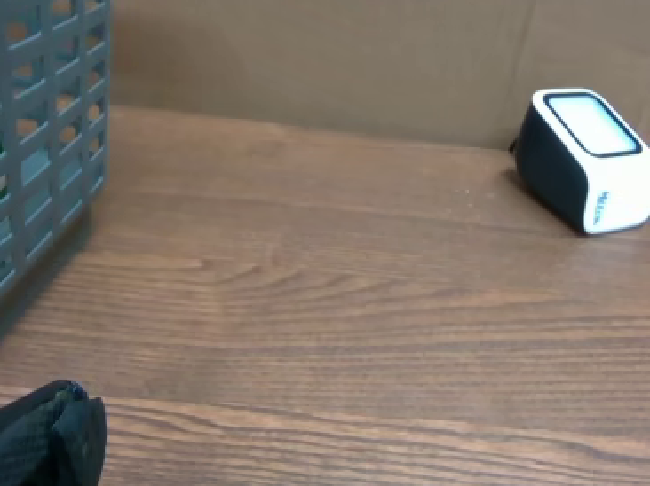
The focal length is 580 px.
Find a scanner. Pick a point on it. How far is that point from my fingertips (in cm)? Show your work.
Where the fingertips would meet: at (361, 416), depth: about 9.5 cm
Scanner: at (592, 158), depth: about 47.9 cm
Forward = object depth - fingertip depth = 47.9 - 9.5 = 38.4 cm
Right of the fingertips: about 18.7 cm
Down from the fingertips: about -7.9 cm
Straight-line distance = sqrt(forward^2 + right^2 + down^2) = sqrt(38.4^2 + 18.7^2 + (-7.9)^2) = 43.4 cm
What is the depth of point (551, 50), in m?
0.588
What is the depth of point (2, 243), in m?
0.301
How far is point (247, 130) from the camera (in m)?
0.598
